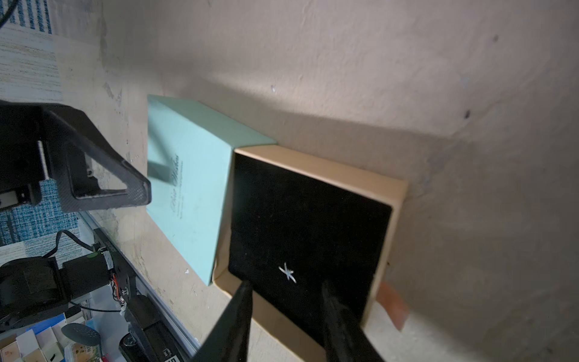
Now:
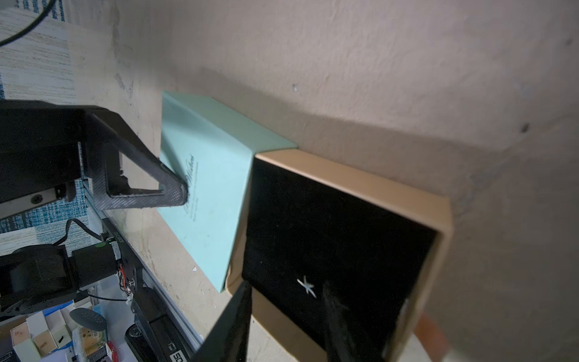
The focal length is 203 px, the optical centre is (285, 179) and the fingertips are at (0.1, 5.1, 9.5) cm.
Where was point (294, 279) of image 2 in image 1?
[276, 267]
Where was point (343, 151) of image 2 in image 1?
[319, 145]
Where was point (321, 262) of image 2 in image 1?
[299, 248]
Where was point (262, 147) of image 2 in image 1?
[241, 143]
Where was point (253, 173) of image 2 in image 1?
[233, 167]
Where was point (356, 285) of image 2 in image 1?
[332, 265]
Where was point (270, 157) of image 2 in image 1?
[248, 152]
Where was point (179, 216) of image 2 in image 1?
[167, 215]
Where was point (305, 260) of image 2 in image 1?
[285, 248]
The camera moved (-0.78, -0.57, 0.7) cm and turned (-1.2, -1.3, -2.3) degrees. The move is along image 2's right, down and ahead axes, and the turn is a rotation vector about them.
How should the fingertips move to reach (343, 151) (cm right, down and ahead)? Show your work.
In image 1: (319, 145)
Lens distortion: small
Corrected for the turn = (319, 145) rotated by (1.2, 1.3, 2.3) degrees = (325, 142)
Shift in x = 325 - 343 = -18 px
Pixels from centre = 325 - 285 = 40 px
Depth = (focal length * move right - pixels from centre * move ahead) / shift = (203 * (-0.78) - 40 * 0.7) / (-18) = (-158.34 - 28) / (-18) = -186.34 / (-18) = 10.4 cm
Right of the camera = (x - centre x) * depth / focal length = (343 - 285) * 10.4 / 203 = 3.0 cm
Down from the camera = (y - centre y) * depth / focal length = (151 - 179) * 10.4 / 203 = -1.4 cm
From the fingertips = (right, down, depth) - fingertips = (3.0, -1.4, 10.4) - (0.1, 5.1, 9.5) = (2.9, -6.5, 0.9) cm
Between the fingers? no
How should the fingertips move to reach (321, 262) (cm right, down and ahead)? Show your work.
In image 1: (299, 248)
Lens distortion: small
Corrected for the turn = (299, 248) rotated by (1.2, 1.3, 2.3) degrees = (301, 244)
Shift in x = 301 - 321 = -20 px
Pixels from centre = 301 - 285 = 16 px
Depth = (focal length * move right - pixels from centre * move ahead) / shift = (203 * (-0.78) - 16 * 0.7) / (-20) = (-158.34 - 11.2) / (-20) = -169.54 / (-20) = 8.5 cm
Right of the camera ~ 1.5 cm
Down from the camera ~ 3.2 cm
From the fingertips = (right, down, depth) - fingertips = (1.5, 3.2, 8.5) - (0.1, 5.1, 9.5) = (1.4, -1.9, -1.0) cm
Between the fingers? no
